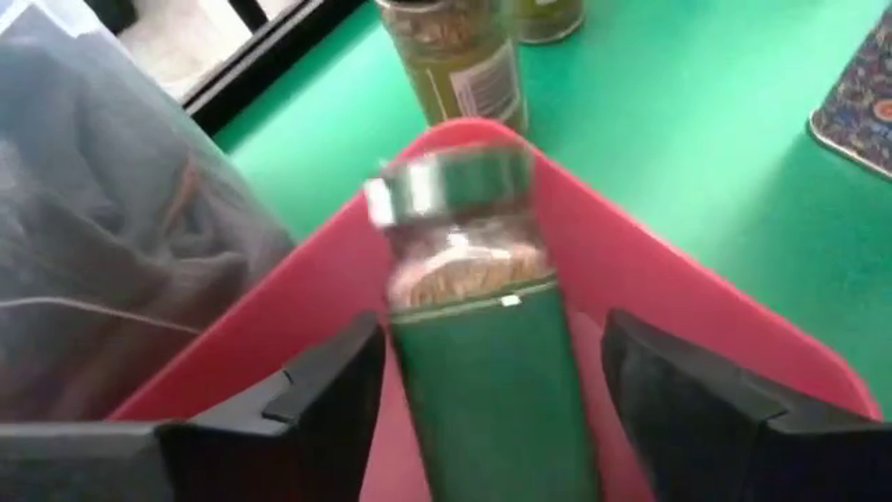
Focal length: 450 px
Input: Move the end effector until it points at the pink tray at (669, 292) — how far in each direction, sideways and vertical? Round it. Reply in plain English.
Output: You'd go 4 cm to the right and 1 cm up.
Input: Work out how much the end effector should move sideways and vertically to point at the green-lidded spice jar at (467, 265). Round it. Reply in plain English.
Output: You'd go 1 cm to the left and 2 cm up.
